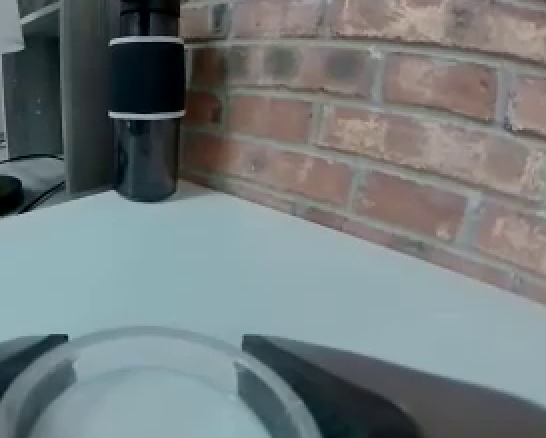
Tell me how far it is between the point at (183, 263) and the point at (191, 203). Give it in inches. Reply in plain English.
~5 inches
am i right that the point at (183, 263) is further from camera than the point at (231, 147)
no
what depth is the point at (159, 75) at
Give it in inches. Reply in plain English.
About 11 inches from the camera.
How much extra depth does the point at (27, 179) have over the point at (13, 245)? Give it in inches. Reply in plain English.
7 inches.
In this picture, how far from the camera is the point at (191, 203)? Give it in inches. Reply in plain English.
It's roughly 14 inches from the lens.
